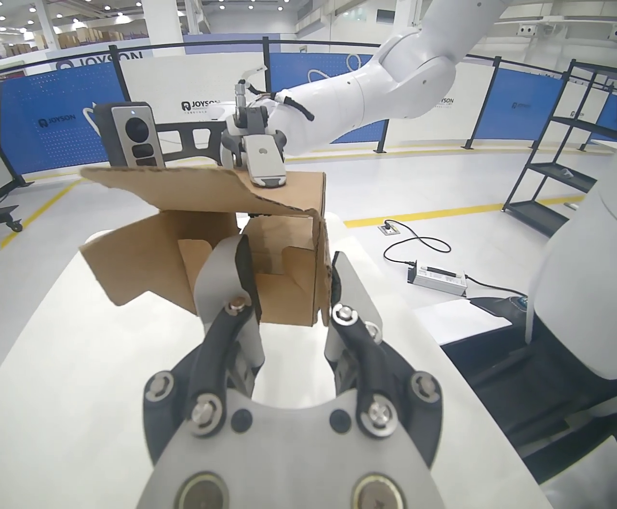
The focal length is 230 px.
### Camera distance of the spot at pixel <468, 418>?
25 centimetres.

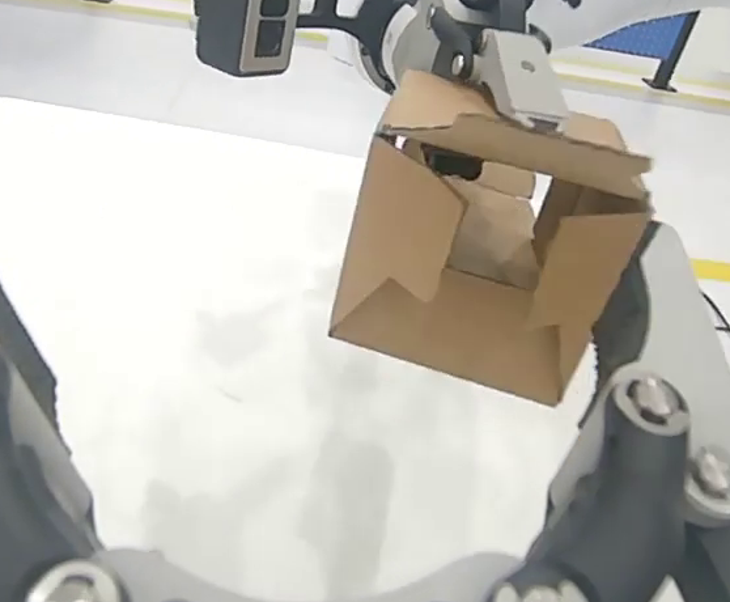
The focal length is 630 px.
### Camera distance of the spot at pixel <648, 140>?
260 centimetres.

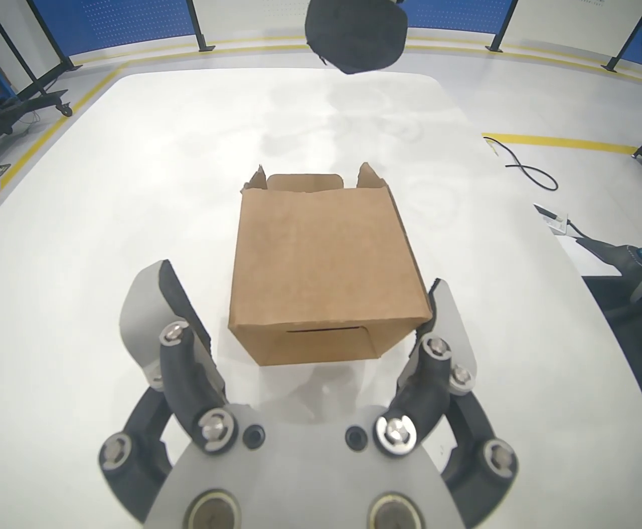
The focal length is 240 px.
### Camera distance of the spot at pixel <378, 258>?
10 centimetres.

